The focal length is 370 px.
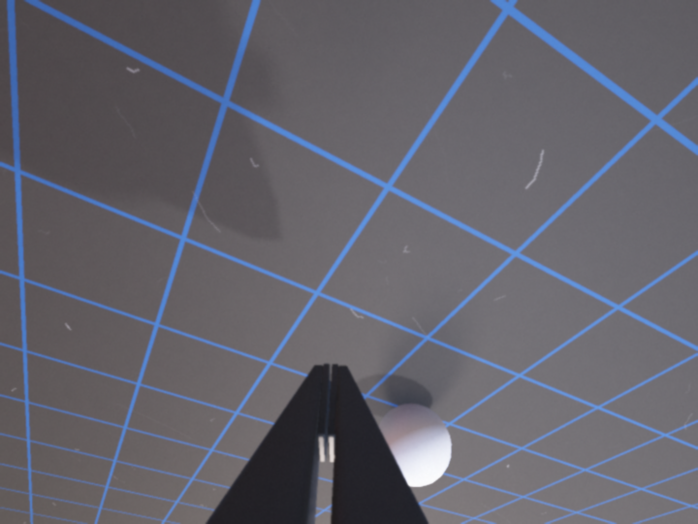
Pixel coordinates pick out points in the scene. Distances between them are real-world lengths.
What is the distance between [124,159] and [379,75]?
0.292 feet

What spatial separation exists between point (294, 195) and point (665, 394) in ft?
0.723

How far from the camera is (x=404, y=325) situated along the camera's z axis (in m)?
0.171

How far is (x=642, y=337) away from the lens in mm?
170

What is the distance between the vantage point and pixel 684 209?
129 millimetres

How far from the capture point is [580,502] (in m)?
0.290

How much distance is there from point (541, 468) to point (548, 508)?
79mm

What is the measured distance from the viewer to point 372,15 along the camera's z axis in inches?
3.83

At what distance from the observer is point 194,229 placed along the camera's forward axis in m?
0.142

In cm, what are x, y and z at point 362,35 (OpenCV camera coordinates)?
(0.4, -6.1, 10.0)

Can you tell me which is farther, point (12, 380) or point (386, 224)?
point (12, 380)

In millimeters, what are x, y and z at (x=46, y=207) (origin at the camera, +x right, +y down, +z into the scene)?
(-113, -21, 139)

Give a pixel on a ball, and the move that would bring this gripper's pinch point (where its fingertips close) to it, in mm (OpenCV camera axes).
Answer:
[417, 442], offset (39, 51, 61)

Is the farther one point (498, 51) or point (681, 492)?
point (681, 492)

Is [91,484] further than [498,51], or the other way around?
[91,484]

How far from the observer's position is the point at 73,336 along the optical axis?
186 mm

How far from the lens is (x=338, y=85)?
108 millimetres

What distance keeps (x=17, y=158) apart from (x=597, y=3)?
182 mm
